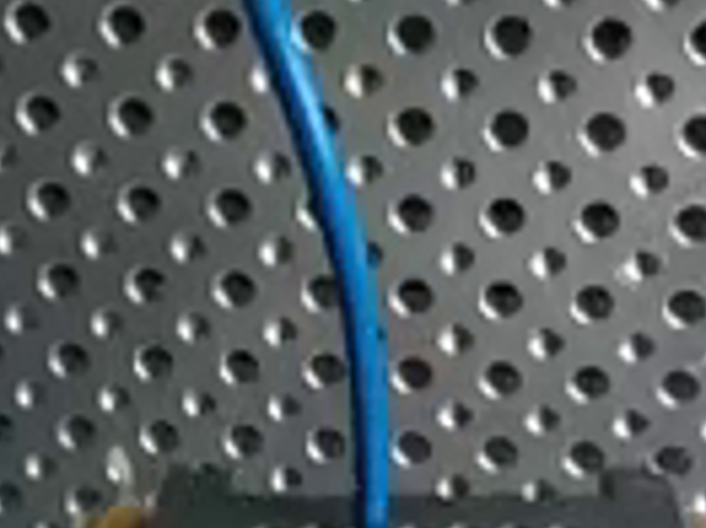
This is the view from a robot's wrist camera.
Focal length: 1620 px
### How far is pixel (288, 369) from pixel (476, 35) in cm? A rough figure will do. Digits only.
9

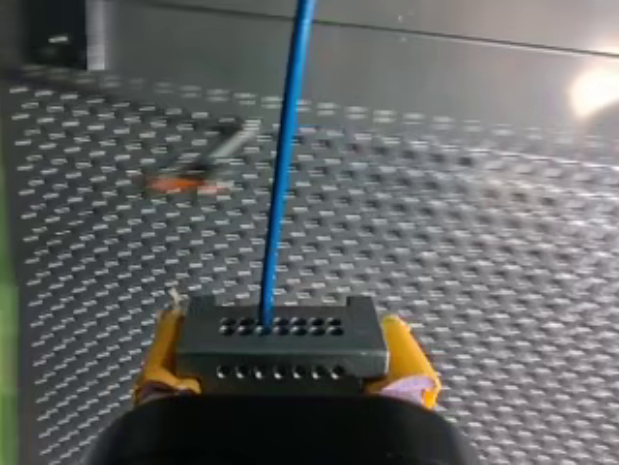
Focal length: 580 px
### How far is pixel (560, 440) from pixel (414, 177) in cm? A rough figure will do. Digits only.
25

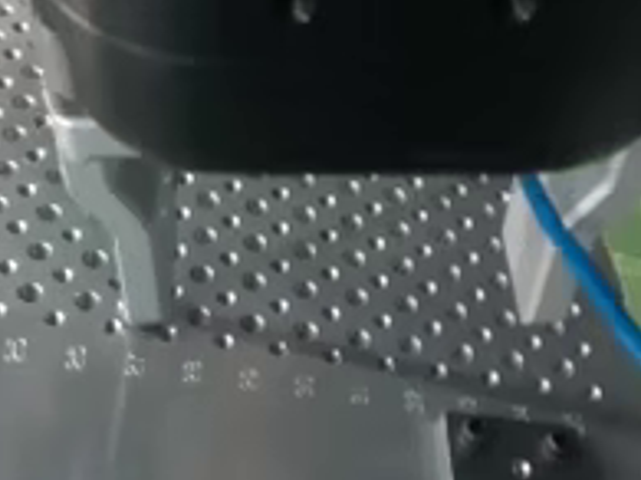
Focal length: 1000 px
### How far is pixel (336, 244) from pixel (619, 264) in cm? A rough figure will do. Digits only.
12

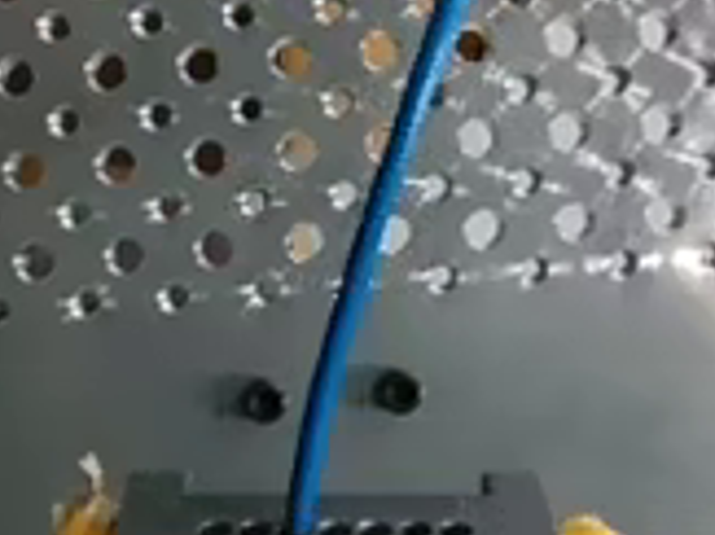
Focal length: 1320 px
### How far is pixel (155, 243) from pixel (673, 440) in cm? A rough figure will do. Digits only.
12

